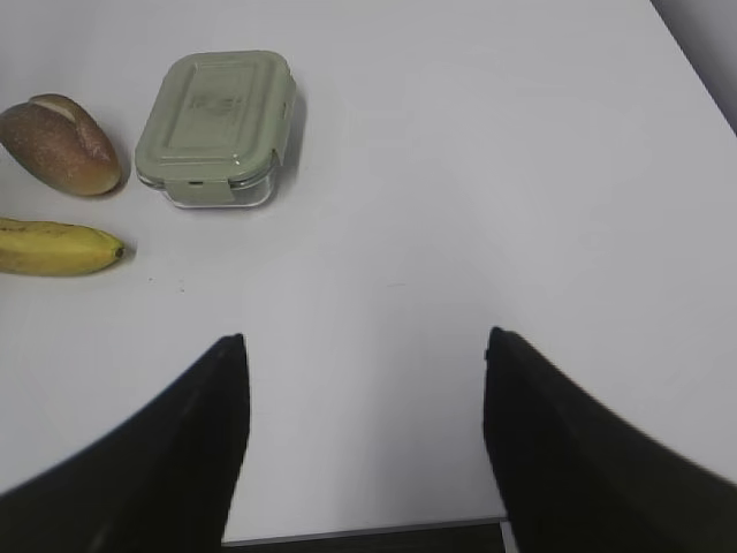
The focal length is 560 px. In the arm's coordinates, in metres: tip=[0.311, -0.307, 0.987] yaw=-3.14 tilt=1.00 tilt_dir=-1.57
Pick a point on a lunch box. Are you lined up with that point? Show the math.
Lunch box: at (213, 110)
Spot straight below the gripper: (357, 527)
Offset right in the picture ~ -0.107 m
Offset up in the picture ~ 0.282 m
Picture right, in the arm's axes = (cos(yaw), sin(yaw)) = (cos(-3.14), sin(-3.14)) = (-1.000, -0.002)
Picture up, in the arm's axes = (-sin(yaw), cos(yaw)) = (0.002, -1.000)
Move = offset right * picture right + offset up * picture up = -0.107 * (-1.000, -0.002) + 0.282 * (0.002, -1.000) = (0.108, -0.282) m
Target = tip + move = (0.311, -0.307) + (0.108, -0.282) = (0.419, -0.589) m
Distance to move = sqrt(0.108**2 + (-0.282)**2) = 0.302 m
Lined up (within 0.02 m)? 0.302 >= 0.02, so no
